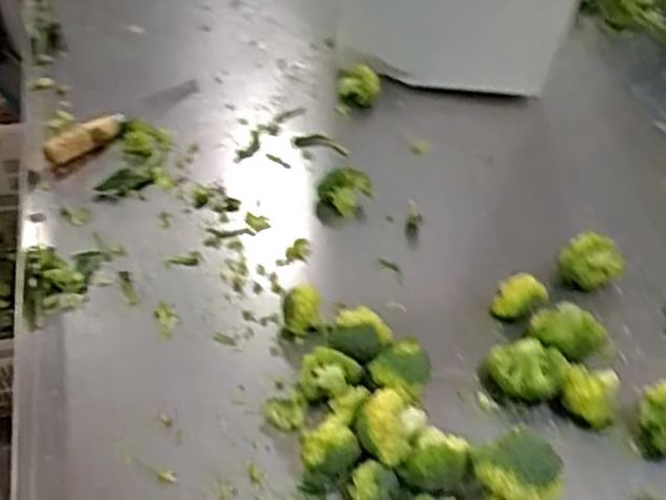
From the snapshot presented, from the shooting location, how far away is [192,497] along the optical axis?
21.78 inches

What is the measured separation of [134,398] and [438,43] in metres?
0.505

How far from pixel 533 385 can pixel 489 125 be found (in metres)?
0.340

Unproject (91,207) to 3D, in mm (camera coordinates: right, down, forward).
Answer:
(-239, -42, 741)

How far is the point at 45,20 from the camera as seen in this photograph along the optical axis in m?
0.913

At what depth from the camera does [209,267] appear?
0.687 metres

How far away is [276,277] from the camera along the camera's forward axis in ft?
2.296

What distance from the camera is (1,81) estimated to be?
174.5cm

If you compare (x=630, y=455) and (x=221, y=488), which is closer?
(x=221, y=488)

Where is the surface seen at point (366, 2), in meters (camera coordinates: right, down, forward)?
(0.036, -0.267, 0.817)

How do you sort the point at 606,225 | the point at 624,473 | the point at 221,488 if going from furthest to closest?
the point at 606,225
the point at 624,473
the point at 221,488

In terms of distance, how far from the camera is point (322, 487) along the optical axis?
0.564 metres

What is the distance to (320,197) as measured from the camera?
29.86 inches

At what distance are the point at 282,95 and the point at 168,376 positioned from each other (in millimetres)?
380

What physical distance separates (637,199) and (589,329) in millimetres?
225

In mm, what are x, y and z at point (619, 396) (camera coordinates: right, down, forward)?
(244, 124, 650)

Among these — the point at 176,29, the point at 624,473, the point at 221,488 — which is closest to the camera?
the point at 221,488

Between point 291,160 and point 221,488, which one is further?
point 291,160

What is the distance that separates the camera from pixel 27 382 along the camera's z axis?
60.5cm

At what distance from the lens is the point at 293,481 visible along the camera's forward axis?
0.574 m

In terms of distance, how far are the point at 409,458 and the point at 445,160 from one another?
0.368m

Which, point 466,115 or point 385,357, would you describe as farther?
point 466,115

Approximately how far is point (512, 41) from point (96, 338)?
21.68 inches
